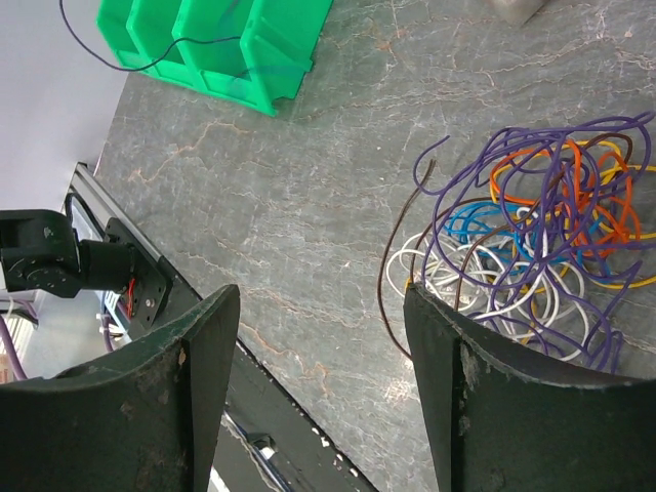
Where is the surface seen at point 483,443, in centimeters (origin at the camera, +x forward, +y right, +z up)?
(7.7, 3.1, -3.8)

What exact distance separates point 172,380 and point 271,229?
304 mm

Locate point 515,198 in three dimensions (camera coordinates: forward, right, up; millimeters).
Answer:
(244, 116, 30)

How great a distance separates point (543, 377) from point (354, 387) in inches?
10.03

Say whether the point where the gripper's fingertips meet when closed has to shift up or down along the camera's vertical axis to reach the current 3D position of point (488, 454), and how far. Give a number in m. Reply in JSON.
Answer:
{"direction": "down", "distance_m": 0.021}

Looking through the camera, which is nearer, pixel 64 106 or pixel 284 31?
pixel 284 31

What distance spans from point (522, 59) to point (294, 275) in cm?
23.6

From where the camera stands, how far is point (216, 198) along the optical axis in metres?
0.445

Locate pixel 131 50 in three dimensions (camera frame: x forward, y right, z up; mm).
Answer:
(557, -273, 275)

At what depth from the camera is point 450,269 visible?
26.9 cm

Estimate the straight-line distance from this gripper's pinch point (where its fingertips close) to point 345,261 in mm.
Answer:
177

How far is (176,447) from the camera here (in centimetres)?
8.6

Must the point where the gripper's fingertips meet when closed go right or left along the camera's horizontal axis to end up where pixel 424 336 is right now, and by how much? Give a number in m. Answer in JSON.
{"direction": "right", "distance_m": 0.032}

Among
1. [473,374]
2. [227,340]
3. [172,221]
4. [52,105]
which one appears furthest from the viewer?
[52,105]

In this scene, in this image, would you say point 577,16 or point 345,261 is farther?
point 345,261

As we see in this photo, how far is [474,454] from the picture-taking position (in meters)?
0.082

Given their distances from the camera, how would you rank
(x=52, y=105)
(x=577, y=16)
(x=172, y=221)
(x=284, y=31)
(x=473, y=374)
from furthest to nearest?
(x=52, y=105)
(x=172, y=221)
(x=284, y=31)
(x=577, y=16)
(x=473, y=374)

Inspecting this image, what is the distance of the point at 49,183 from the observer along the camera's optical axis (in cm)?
70.0

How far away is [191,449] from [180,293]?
0.391m

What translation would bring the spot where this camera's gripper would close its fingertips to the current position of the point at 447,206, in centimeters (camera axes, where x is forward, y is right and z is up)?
(12.9, 8.6, 4.6)

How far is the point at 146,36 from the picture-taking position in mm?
469

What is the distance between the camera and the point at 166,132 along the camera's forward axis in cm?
53.2

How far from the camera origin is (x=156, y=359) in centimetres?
8.1

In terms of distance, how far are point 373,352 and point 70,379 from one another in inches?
9.91

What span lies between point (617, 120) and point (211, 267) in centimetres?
36.9

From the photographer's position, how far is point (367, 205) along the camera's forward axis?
1.048ft
